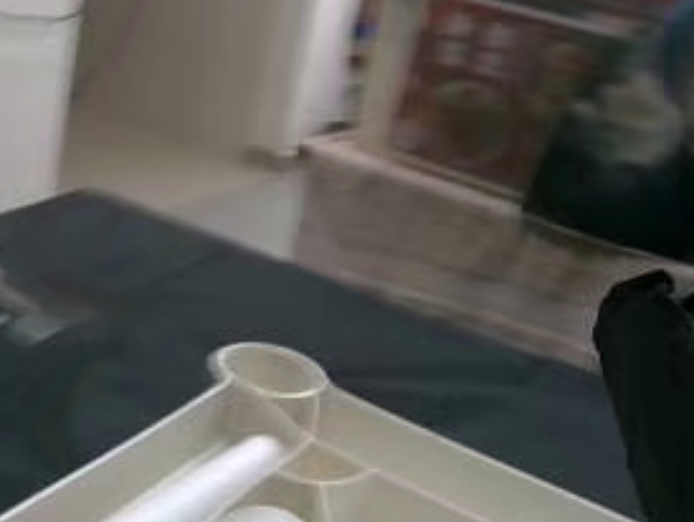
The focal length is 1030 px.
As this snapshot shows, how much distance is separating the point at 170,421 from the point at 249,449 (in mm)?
34

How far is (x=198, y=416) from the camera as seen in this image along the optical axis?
17.52 inches

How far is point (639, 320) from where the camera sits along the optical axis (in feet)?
0.34

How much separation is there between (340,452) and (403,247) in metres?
0.67

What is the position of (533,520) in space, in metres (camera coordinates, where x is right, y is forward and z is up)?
(0.073, 0.438, -0.104)

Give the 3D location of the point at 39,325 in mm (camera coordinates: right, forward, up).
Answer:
(-167, 546, -36)

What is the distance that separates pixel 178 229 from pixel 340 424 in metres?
0.34

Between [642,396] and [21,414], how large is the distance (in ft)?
1.31

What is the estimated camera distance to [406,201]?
1.09 meters

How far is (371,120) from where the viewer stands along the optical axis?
1.15 metres

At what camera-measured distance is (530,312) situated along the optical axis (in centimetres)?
105.8

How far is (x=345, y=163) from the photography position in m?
1.12

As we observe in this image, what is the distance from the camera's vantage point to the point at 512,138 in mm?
1075

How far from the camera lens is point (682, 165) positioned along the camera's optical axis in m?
1.02

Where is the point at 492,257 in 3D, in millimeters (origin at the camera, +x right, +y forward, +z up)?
(141, 1065, 5)

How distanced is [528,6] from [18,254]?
614 millimetres

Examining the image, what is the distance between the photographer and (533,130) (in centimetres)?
106.4
